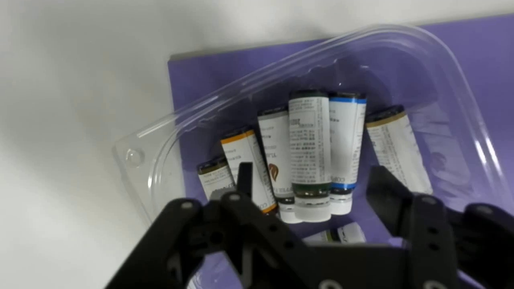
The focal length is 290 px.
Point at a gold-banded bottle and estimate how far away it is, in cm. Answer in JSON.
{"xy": [399, 150], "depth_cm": 17.5}
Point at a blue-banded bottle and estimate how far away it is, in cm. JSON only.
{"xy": [346, 140], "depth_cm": 17.9}
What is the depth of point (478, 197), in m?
0.190
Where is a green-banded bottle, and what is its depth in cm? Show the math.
Location: (309, 140)
Endpoints: (308, 90), (311, 222)
Span in the image = √((311 − 308)² + (222 − 90)²) = 132 px
Actual span ≈ 8.5 cm
Depth = focal length × actual span / span in the image = 290 × 8.5 / 132 = 18.7 cm
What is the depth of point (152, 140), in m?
0.172
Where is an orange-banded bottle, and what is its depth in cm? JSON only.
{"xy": [239, 150], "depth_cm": 19.3}
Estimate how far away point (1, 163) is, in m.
0.277
